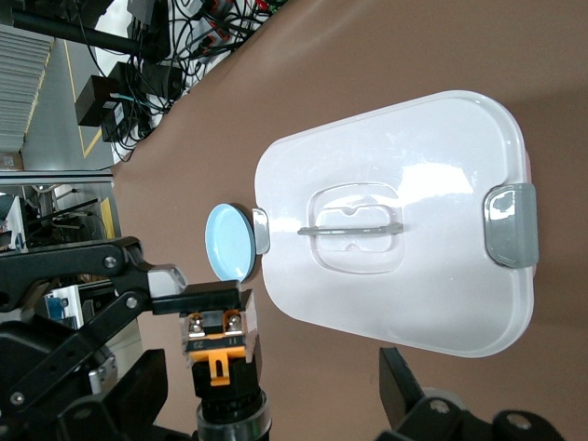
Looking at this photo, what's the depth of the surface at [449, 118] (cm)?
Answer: 30.0
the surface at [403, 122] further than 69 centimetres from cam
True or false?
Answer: False
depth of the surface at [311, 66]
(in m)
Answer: 0.604
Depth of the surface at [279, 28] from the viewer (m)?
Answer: 0.652
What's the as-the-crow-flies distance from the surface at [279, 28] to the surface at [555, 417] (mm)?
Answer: 700
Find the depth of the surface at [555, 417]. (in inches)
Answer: 15.4
